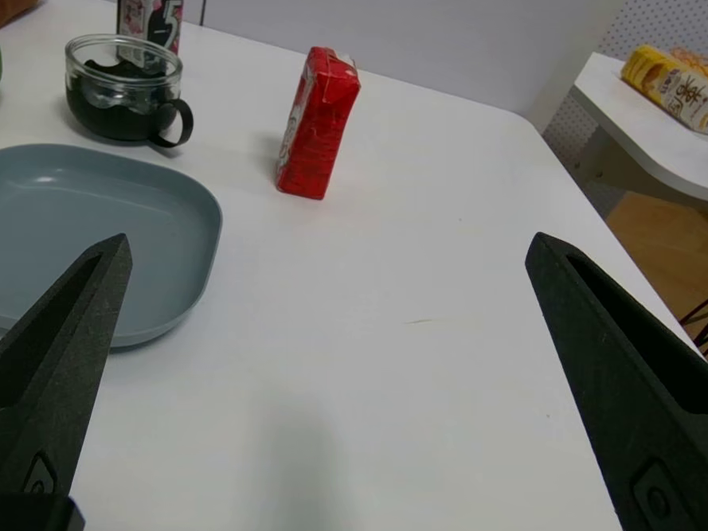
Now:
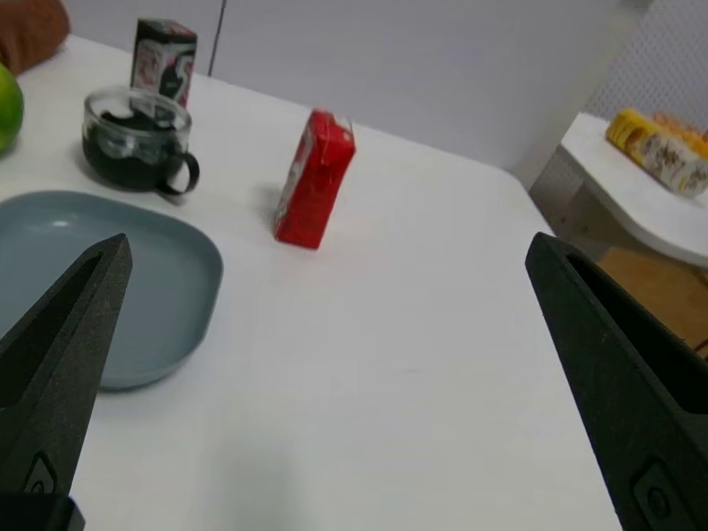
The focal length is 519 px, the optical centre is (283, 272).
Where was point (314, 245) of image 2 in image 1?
[318, 195]
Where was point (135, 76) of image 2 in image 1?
[121, 24]
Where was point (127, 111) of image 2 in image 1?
[113, 60]
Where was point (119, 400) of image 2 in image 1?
[119, 359]
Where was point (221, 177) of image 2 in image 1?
[217, 127]
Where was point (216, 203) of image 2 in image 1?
[212, 153]
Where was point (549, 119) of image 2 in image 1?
[559, 59]
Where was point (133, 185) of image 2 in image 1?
[123, 137]
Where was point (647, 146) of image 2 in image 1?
[667, 83]
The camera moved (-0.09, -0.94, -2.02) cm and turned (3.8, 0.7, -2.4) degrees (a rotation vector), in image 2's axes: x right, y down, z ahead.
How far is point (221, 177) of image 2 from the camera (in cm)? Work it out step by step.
Match in image 1: (217, 127)
Lens distortion: small
With the camera's turn undone = (217, 127) rotated by (-3.8, -0.7, 2.4) degrees = (217, 161)
Disparity in y = 161 - 177 = -16 px
Pixels from centre = 161 - 272 = -111 px
Depth = (focal length × move down - pixels from centre × move ahead) / disparity = (519 × (-0.94) - (-111) × (-2.02)) / (-16) = (-487.86 - 224.22) / (-16) = -712.08 / (-16) = 44.5 cm
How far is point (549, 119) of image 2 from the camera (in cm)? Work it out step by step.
Match in image 1: (559, 59)
Lens distortion: small
With the camera's turn undone = (559, 59) rotated by (-3.8, -0.7, 2.4) degrees = (552, 111)
Disparity in y = 111 - 119 = -8 px, too small to triangulate
Depth by eye ≈ 62.6 cm
